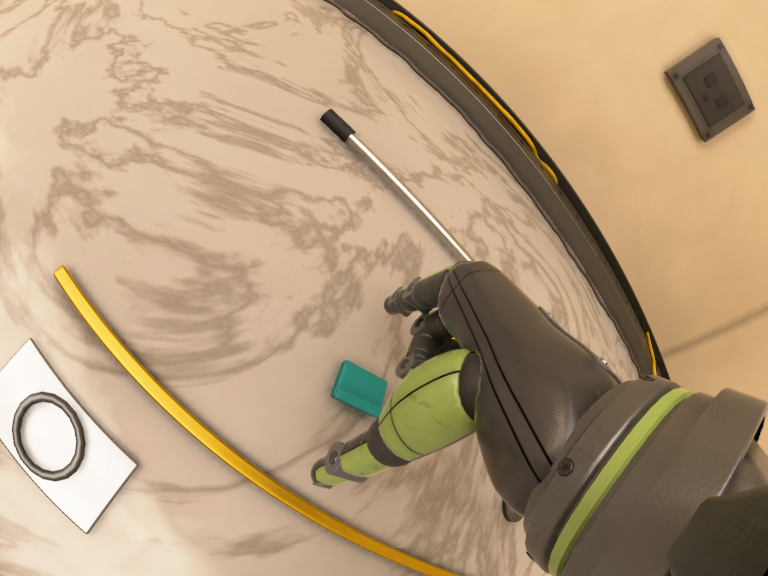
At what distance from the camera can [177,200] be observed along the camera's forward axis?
0.206 m

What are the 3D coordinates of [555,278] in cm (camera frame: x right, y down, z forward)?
(32.6, -1.8, 57.0)

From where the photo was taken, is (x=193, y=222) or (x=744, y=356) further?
(x=744, y=356)

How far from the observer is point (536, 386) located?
72mm

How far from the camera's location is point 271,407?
0.195m

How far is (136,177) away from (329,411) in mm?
226

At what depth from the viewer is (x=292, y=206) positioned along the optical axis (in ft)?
0.886

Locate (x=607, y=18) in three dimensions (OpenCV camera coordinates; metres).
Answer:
(0.625, -0.753, 0.550)

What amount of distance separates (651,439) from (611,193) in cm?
113.2

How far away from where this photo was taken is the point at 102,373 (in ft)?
0.450

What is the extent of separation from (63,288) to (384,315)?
245 mm

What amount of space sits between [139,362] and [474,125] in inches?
27.58

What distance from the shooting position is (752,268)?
67.9 cm

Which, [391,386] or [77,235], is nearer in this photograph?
[77,235]

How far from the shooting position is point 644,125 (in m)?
0.689

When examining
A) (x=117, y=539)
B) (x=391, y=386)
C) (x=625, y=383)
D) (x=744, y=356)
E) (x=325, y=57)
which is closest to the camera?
(x=625, y=383)

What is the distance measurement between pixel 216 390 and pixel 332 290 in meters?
0.120

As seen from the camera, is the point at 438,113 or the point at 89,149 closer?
the point at 89,149

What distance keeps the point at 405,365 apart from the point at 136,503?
0.573 ft

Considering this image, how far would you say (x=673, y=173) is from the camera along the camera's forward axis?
717mm

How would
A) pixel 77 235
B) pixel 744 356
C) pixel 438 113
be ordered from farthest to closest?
pixel 744 356 → pixel 438 113 → pixel 77 235

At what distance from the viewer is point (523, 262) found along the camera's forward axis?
502mm

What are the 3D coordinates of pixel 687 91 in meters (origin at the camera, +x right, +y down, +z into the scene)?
(0.857, -0.555, 0.529)
